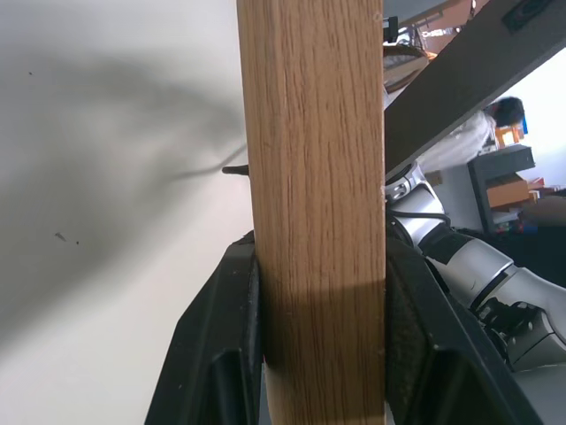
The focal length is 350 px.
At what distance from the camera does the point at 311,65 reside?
69 millimetres

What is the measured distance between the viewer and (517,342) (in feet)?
0.927

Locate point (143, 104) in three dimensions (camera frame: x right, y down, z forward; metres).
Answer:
(-0.101, -0.077, 0.245)

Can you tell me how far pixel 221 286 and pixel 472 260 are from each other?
1.020 feet

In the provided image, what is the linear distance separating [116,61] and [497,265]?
34.9 centimetres

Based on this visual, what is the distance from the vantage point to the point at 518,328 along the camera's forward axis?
11.24 inches

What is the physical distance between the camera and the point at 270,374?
0.266 feet

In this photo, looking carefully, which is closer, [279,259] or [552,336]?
[279,259]

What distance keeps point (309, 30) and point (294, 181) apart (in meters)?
0.030

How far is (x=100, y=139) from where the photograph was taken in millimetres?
207

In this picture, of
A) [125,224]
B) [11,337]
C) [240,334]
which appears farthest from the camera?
[125,224]

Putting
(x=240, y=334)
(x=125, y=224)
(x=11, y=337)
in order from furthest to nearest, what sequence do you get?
(x=125, y=224), (x=11, y=337), (x=240, y=334)

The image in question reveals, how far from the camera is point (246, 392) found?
6.2 cm

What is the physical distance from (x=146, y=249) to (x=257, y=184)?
16.5 cm

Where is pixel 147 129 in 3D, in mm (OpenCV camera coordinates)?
(-97, -59, 243)

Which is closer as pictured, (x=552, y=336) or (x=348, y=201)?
(x=348, y=201)

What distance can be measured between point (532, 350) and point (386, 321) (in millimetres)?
281

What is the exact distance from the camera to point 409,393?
63 mm

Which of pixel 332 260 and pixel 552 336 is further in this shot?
pixel 552 336

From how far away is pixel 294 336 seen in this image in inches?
2.90

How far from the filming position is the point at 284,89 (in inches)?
2.74

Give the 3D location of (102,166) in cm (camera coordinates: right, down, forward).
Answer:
(-10.9, -2.8, 20.4)

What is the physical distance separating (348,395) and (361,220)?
0.039 m
